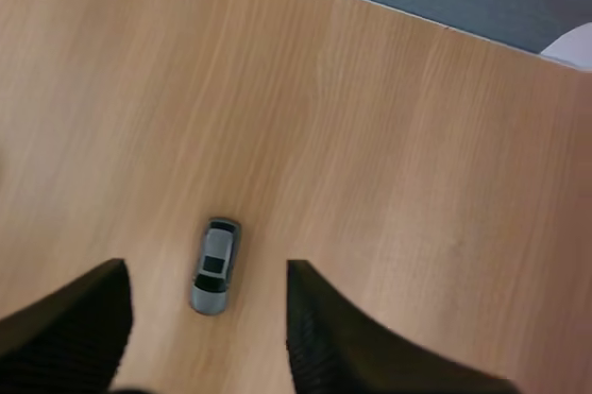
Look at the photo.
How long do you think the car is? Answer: approximately 6.7 cm
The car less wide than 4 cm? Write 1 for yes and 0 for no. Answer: 1
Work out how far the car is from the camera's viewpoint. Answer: approximately 28.5 cm
